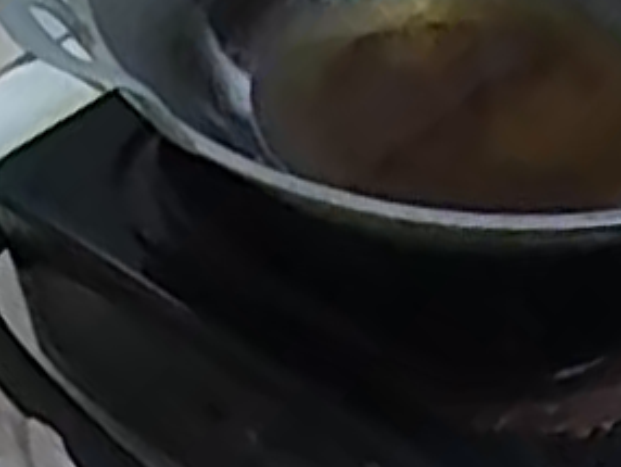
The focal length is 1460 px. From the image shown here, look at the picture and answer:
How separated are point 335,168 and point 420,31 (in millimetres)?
102

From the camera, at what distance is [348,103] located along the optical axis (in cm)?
58.2

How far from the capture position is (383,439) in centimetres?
50.8

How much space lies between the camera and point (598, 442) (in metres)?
0.498

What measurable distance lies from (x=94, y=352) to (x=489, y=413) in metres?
0.183

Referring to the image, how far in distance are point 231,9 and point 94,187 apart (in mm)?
93

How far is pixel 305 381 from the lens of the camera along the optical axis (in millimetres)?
523

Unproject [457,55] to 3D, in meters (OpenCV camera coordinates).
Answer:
(0.062, -0.076, 0.617)

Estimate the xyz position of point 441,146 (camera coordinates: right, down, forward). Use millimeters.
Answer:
(52, -35, 581)

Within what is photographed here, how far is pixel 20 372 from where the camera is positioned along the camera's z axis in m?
0.595

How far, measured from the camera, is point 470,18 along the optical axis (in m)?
0.624

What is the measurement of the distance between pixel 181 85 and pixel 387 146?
0.095 m

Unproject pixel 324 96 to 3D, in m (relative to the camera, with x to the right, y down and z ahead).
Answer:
(0.006, -0.054, 0.579)

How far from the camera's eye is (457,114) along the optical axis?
595mm

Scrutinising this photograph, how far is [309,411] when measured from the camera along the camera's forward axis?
529 mm

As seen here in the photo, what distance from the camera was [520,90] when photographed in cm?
60.4

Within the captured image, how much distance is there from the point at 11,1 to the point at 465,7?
0.236 m
